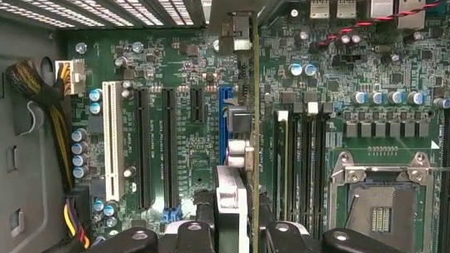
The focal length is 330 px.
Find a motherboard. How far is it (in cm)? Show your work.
Pixel: (356, 106)
Endpoints: (72, 138), (447, 131)
Apparent size = sqrt((447 - 72)^2 + (138 - 131)^2) = 375 px
True size: about 27.3 cm
Distance = focal length * true size / apparent size = 330 * 27.3 / 375 = 24.0 cm
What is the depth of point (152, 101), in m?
0.241
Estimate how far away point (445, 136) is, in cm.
23.6
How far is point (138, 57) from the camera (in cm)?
24.0
